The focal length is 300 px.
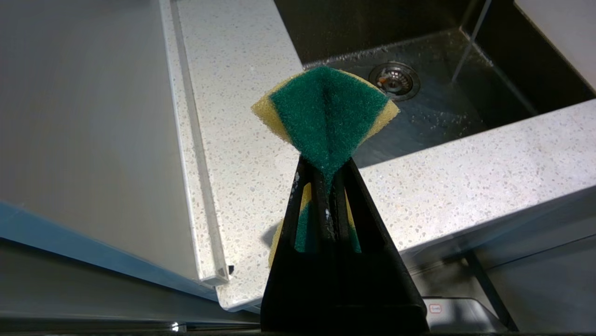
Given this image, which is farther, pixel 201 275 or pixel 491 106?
pixel 491 106

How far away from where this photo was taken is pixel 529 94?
1.807 ft

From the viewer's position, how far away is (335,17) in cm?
58.8

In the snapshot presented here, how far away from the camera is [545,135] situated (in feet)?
1.169

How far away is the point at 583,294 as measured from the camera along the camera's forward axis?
68.2 cm

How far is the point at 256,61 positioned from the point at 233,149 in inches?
5.49

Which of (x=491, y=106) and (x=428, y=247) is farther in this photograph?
(x=491, y=106)

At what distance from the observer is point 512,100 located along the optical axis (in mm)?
582

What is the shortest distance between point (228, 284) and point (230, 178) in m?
0.114

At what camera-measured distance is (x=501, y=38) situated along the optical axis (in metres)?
0.584

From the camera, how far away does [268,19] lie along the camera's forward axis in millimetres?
459

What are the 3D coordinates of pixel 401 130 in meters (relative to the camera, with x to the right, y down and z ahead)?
(0.194, -0.078, 0.573)

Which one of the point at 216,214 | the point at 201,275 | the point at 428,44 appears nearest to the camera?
the point at 201,275

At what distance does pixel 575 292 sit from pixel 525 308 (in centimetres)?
19.7

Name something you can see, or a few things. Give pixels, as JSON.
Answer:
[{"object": "sponge", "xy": [326, 109]}]

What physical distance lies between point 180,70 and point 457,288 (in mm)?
1068

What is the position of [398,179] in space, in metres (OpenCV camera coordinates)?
(0.111, 0.009, 0.336)

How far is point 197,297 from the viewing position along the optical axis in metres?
0.282
